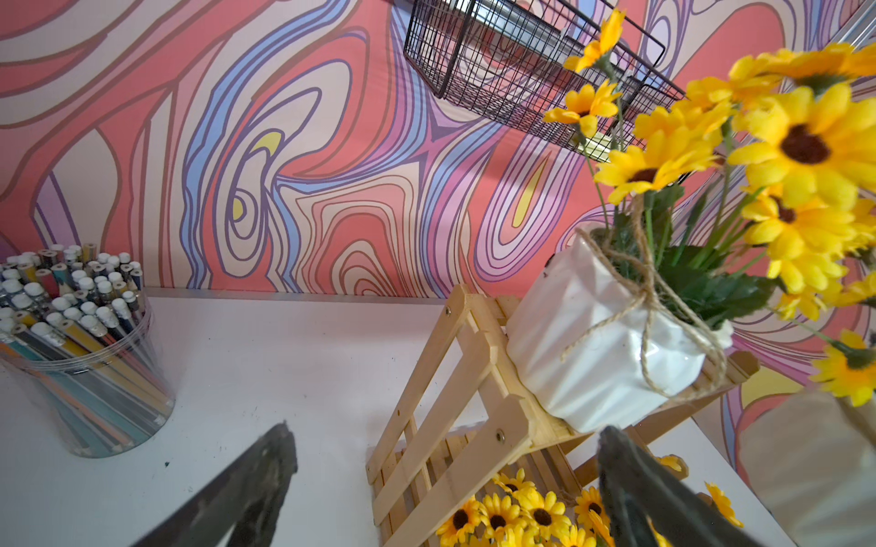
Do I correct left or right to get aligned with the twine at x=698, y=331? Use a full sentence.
Horizontally, the twine at x=698, y=331 is offset from the gripper to the right.
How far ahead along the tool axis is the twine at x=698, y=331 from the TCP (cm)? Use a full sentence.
Moving straight along its axis, the tool tip reaches the level of the twine at x=698, y=331 after 4.2 centimetres.
